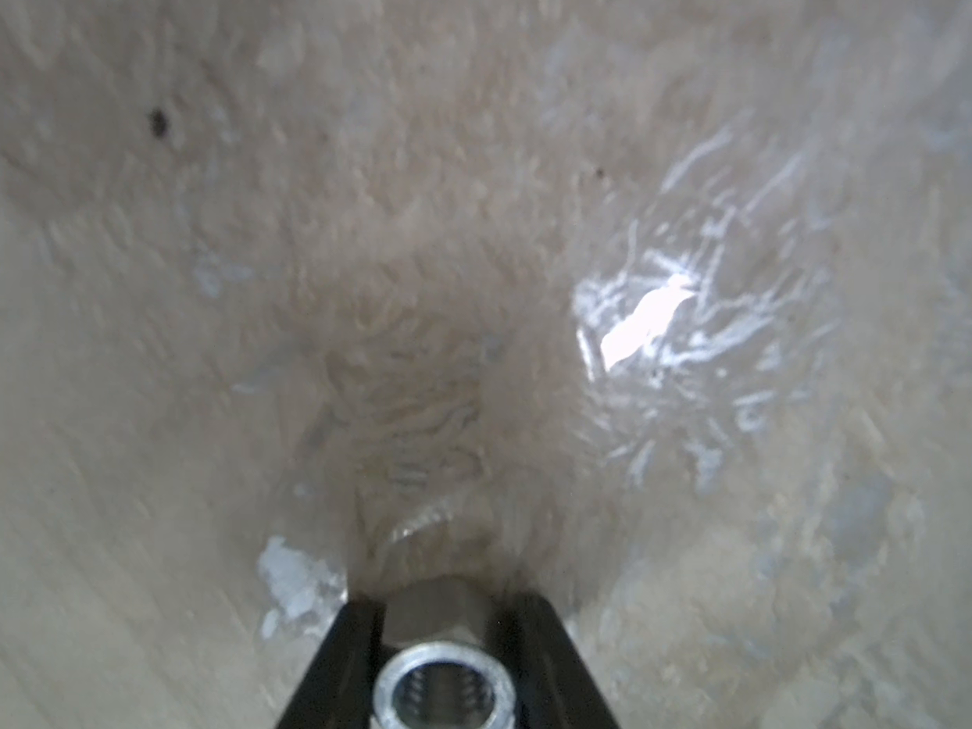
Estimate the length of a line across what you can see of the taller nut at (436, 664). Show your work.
Physical size: about 1.9 cm
Endpoints: (384, 664), (503, 664)
Apparent size = 503 - 384 = 119 px
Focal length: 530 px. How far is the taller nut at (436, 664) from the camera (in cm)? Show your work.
Distance from the camera = focal length * physical size / apparent size = 530 * 1.9 / 119 = 8.5 cm
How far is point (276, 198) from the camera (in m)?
0.074
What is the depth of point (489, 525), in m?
0.092
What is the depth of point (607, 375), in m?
0.082
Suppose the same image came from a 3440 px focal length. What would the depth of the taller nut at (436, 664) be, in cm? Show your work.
Distance from the camera = focal length * physical size / apparent size = 3440 * 1.9 / 119 = 54.9 cm
